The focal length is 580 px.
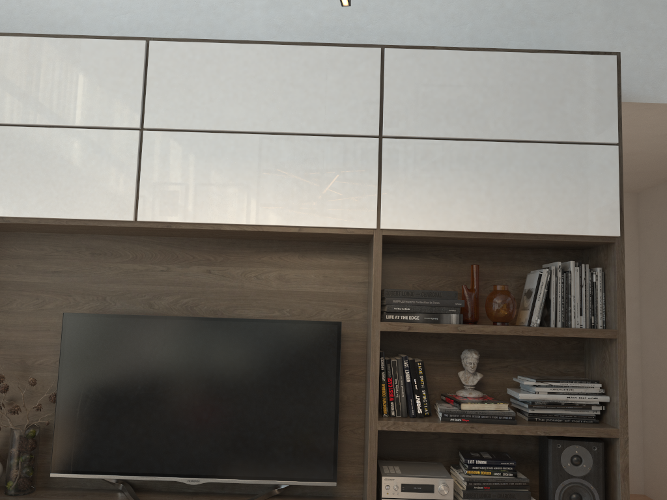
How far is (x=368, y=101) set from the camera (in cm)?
243

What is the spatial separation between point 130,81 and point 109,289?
3.09 feet

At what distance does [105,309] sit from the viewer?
266 cm

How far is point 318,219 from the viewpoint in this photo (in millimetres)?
2375

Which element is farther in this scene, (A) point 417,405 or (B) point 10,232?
(B) point 10,232

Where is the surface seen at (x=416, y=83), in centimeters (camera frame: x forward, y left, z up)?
(244, -35, 70)

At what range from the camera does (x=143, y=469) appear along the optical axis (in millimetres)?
2459

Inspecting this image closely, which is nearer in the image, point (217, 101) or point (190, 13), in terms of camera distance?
point (217, 101)

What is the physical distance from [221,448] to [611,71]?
230 centimetres

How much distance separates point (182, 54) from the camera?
2.45 metres

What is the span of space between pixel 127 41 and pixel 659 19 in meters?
2.51

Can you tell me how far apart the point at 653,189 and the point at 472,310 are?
9.35 feet

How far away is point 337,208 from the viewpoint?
7.81ft

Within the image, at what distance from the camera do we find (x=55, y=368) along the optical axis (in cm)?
264

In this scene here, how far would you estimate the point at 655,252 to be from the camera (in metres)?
4.47

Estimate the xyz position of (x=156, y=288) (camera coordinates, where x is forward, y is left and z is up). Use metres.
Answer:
(2.68, 0.82, -0.18)

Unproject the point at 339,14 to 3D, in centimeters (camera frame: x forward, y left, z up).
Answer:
(283, -3, 115)

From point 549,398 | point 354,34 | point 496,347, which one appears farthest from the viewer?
point 354,34

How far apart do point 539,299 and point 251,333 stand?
1.24 metres

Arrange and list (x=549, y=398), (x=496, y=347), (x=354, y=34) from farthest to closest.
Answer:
1. (x=354, y=34)
2. (x=496, y=347)
3. (x=549, y=398)

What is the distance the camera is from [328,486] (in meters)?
2.58

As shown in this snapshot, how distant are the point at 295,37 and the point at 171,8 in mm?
624

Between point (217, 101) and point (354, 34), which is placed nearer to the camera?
point (217, 101)
